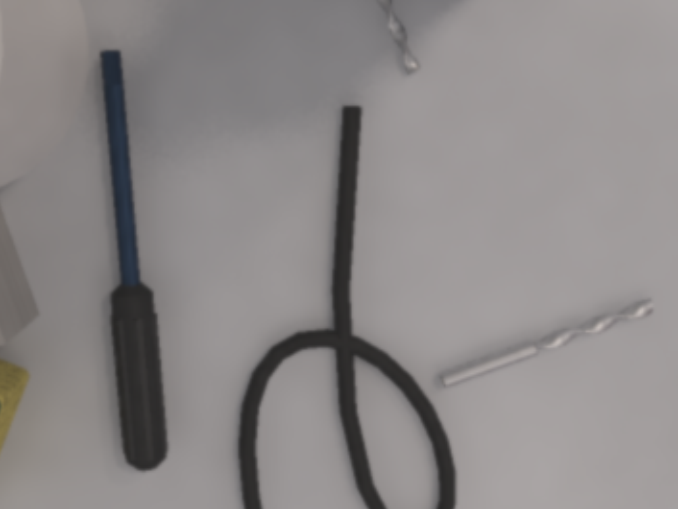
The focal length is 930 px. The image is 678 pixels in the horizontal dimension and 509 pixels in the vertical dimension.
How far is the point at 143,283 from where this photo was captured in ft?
0.965

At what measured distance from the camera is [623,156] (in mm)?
302

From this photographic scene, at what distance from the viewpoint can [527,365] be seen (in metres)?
0.312

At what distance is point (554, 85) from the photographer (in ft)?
0.974

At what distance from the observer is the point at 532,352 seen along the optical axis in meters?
0.305

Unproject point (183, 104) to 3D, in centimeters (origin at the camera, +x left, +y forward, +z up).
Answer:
(4.8, 29.2, 4.6)

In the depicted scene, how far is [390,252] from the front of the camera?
303 millimetres

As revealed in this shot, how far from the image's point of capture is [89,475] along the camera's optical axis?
1.020 feet

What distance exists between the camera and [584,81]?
0.297 m
